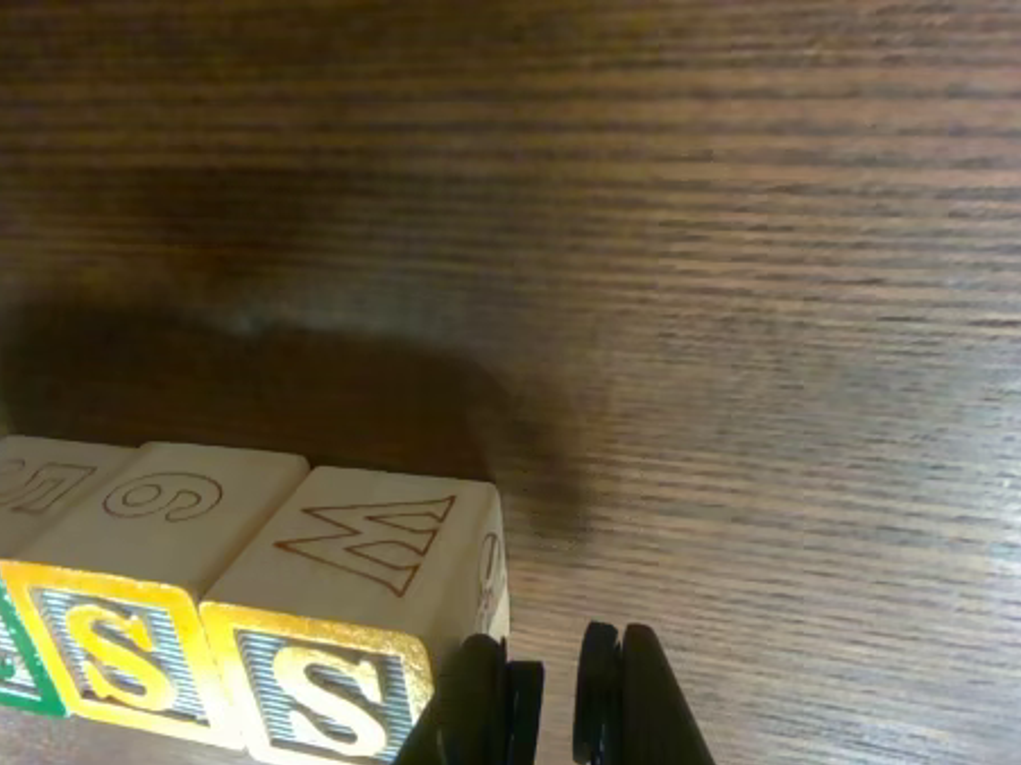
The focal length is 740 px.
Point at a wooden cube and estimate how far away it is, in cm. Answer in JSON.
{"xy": [361, 587], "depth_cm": 8.7}
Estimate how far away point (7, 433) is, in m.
0.130
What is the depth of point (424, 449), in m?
0.107
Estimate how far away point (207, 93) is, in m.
0.089
